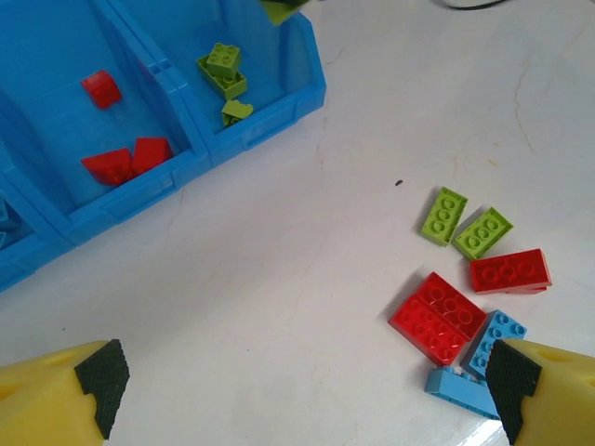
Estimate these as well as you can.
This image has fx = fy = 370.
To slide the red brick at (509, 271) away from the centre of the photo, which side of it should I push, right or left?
left
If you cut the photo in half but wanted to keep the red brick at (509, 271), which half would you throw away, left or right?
left
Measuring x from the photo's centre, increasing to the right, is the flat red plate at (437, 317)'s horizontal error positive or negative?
positive
